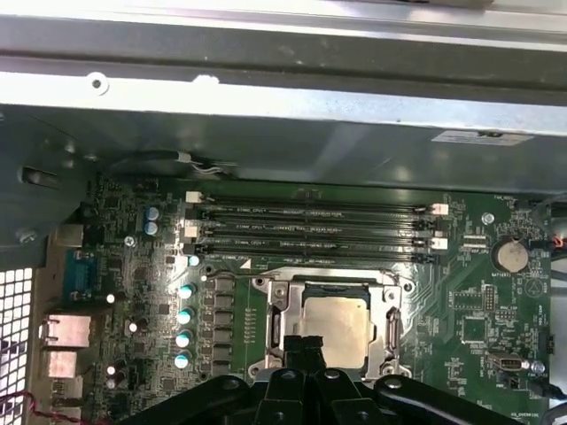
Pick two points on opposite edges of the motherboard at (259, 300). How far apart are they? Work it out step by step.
Real size: about 30.3 cm
Opposite edges: (65, 298), (549, 303)
Apparent size = sqrt((549 - 65)^2 + (303 - 298)^2) = 484 px
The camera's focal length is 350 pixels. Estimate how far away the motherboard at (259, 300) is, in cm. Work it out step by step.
Depth = focal length * real size / apparent size = 350 * 30.3 / 484 = 21.9 cm
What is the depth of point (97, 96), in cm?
7.4
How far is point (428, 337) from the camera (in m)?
0.22
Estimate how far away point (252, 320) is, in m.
0.22
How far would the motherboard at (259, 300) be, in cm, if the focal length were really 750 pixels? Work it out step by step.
Depth = focal length * real size / apparent size = 750 * 30.3 / 484 = 47.0 cm
